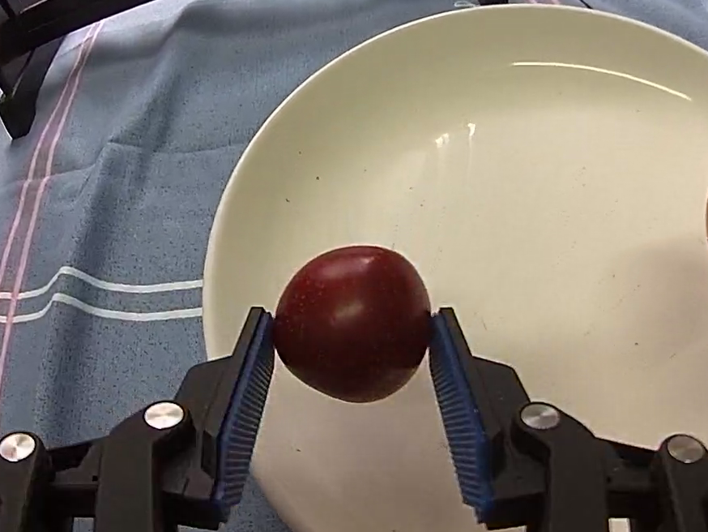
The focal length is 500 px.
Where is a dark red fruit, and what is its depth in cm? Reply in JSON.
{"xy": [353, 319], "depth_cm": 10.7}
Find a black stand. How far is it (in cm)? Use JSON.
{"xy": [29, 23], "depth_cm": 30.4}
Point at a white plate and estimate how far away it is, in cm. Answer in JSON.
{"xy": [538, 154], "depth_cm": 20.3}
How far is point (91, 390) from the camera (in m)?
0.17
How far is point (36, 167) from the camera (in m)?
0.26
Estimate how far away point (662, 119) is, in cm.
19.9
